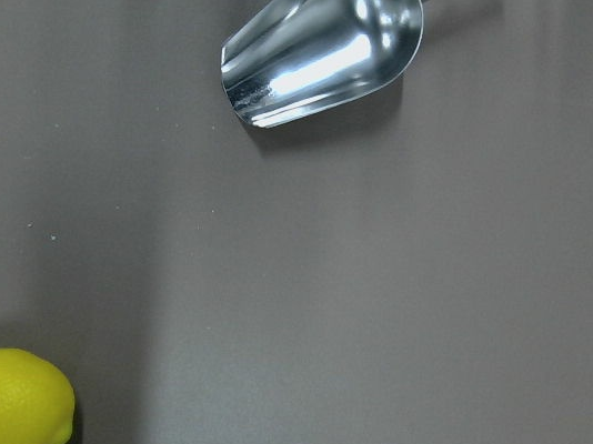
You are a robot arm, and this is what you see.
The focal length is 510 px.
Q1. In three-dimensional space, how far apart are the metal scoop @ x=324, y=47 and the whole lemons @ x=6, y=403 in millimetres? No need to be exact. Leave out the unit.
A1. 312

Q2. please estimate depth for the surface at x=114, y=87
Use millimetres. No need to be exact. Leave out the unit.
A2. 380

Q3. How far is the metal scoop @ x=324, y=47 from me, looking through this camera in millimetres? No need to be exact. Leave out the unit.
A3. 359

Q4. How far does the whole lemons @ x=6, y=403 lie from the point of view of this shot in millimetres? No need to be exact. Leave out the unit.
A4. 311

